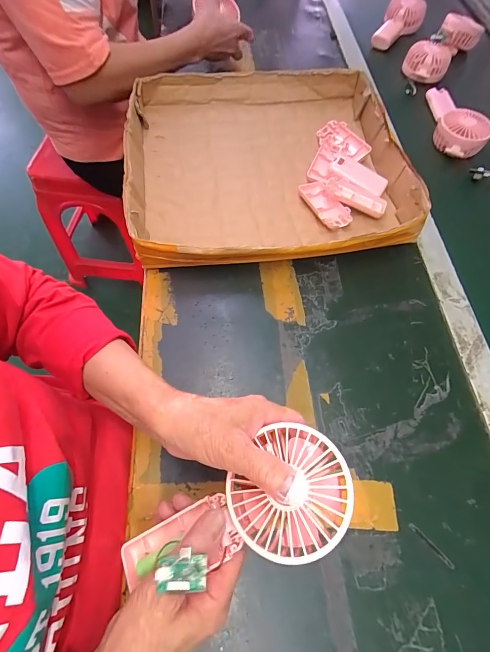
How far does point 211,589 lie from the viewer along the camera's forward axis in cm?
22.7

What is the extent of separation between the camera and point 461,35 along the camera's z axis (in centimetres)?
68.7

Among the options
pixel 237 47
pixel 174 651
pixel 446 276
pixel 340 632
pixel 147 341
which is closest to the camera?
pixel 174 651

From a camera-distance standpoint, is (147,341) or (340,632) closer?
(340,632)

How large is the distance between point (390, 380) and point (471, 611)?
22.3 centimetres

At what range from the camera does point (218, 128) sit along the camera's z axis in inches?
22.53

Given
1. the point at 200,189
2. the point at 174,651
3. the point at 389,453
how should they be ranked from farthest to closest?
1. the point at 200,189
2. the point at 389,453
3. the point at 174,651

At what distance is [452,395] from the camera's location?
1.294 feet

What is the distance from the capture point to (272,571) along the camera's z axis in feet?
1.028

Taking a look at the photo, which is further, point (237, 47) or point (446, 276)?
point (237, 47)

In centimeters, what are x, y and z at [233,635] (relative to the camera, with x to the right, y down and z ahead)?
(-1.0, 27.2, 28.8)

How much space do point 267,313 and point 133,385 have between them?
219mm

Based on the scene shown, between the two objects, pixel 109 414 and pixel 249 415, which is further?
pixel 109 414

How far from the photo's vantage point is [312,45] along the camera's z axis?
728mm

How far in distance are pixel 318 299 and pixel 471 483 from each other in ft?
0.879

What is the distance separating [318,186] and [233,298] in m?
0.233

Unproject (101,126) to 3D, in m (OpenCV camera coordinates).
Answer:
(-0.300, -0.418, 0.685)

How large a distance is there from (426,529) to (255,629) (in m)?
0.191

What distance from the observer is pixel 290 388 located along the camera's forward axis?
390 millimetres

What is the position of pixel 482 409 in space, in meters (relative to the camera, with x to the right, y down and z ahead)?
(0.278, 0.098, 0.384)

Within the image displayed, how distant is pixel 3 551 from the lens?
17.6cm

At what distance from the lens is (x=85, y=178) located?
813mm

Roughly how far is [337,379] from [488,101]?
4.996 feet
